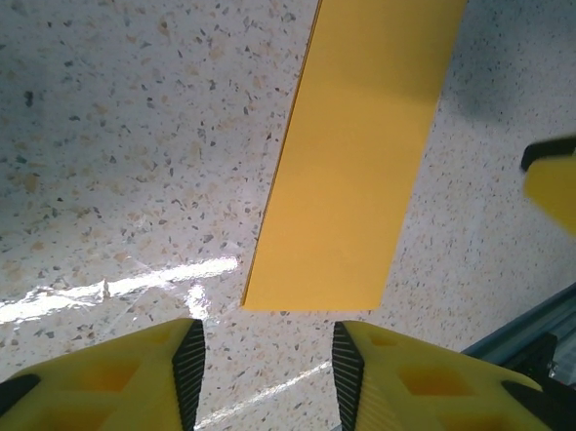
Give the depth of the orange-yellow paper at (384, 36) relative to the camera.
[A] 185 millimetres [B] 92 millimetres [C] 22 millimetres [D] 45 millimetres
[A]
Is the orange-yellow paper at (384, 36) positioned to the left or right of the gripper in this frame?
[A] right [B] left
[A]
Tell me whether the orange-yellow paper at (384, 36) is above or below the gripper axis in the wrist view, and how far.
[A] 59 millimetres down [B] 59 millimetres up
[B]
